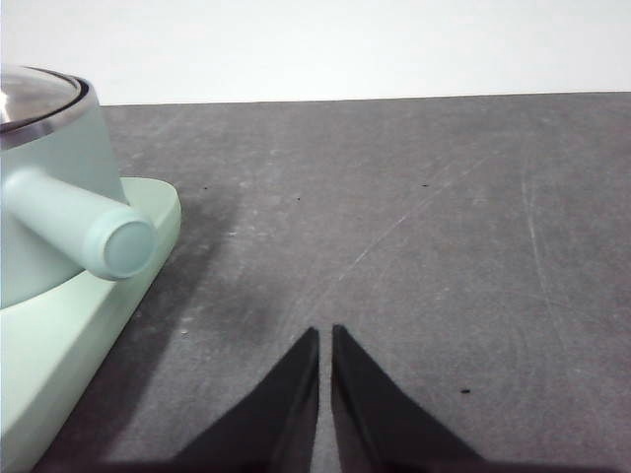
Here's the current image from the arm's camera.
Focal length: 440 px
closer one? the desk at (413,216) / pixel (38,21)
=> The desk at (413,216) is nearer.
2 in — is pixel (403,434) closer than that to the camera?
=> No.
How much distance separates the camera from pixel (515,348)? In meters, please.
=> Somewhere near 0.264 m.
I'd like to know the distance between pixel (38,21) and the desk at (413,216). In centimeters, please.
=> The distance is about 63.9 cm.
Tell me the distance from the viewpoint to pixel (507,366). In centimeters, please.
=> It's about 25.4 cm away.
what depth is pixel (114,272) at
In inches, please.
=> It's 7.0 in away.
